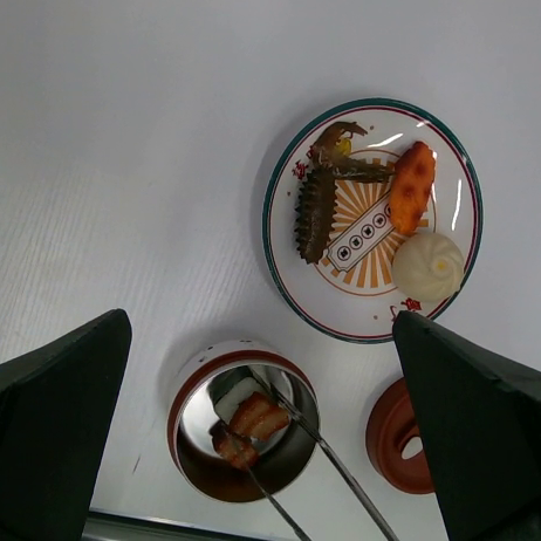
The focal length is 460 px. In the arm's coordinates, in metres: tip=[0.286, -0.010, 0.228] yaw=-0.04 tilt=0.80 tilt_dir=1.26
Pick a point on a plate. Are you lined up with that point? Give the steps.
Plate: pixel (346, 295)
Going straight down, the gripper lands at: (192, 261)
Offset right in the picture ≈ 0.130 m
Offset up in the picture ≈ -0.031 m
Picture right, in the arm's axes = (cos(yaw), sin(yaw)) = (cos(-0.04), sin(-0.04)) = (0.999, -0.040)
Picture up, in the arm's axes = (-sin(yaw), cos(yaw)) = (0.040, 0.999)
Move = offset right · picture right + offset up · picture up = 0.130 · (0.999, -0.040) + (-0.031) · (0.040, 0.999) = (0.129, -0.036) m
Target = tip + move = (0.286, -0.010) + (0.129, -0.036) = (0.415, -0.046) m
Length of the move = √(0.129² + (-0.036)²) = 0.134 m
Lined up (within 0.02 m)? 0.134 ≥ 0.02, so no
